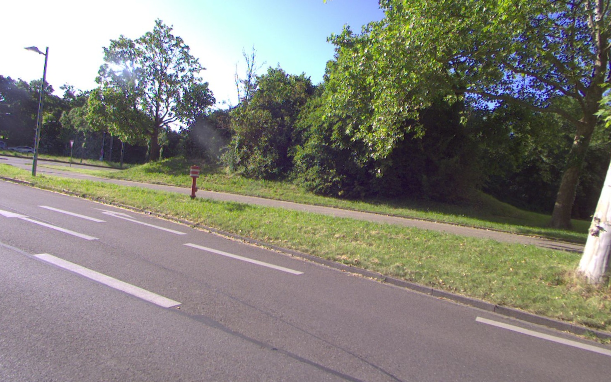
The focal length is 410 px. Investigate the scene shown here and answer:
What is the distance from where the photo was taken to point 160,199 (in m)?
15.1

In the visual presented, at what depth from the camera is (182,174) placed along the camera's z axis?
86.5 feet

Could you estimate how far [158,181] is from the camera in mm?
25240

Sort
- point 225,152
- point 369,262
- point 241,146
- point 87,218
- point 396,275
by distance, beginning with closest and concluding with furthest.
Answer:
1. point 396,275
2. point 369,262
3. point 87,218
4. point 241,146
5. point 225,152

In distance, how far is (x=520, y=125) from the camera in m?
21.8

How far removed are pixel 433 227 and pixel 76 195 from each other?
1354 centimetres

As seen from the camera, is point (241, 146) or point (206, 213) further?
point (241, 146)

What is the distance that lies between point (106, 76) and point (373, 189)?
87.2 ft

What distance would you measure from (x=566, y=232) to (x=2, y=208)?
1853 cm

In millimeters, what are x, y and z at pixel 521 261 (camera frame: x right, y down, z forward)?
(4540, 1422, 8627)

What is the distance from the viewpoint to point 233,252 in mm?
8738

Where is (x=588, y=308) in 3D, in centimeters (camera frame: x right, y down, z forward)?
(439, 175, 636)

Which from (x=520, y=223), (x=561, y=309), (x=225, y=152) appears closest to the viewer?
(x=561, y=309)

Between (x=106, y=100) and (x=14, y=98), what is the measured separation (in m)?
56.9

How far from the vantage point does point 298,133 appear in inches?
910

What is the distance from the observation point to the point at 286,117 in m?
24.8

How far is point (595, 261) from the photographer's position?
7.09 metres

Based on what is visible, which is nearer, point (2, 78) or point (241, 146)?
point (241, 146)

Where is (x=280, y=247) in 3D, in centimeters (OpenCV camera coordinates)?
(-59, 128, 948)

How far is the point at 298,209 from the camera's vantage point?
51.7ft

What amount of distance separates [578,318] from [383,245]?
14.5 feet

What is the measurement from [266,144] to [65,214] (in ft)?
46.1

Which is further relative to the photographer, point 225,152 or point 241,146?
point 225,152
